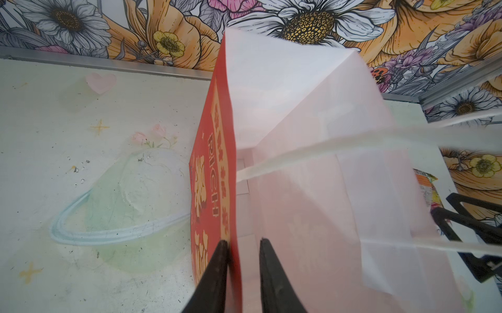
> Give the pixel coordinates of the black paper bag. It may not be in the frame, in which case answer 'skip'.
skip
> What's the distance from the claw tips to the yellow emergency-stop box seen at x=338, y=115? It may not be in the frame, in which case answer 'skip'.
skip
> Horizontal and vertical move so the jaws point at the upright red paper bag seen at x=212, y=190? It may not be in the frame, in which case answer 'skip'.
Left: 2.0 cm / up: 1.4 cm
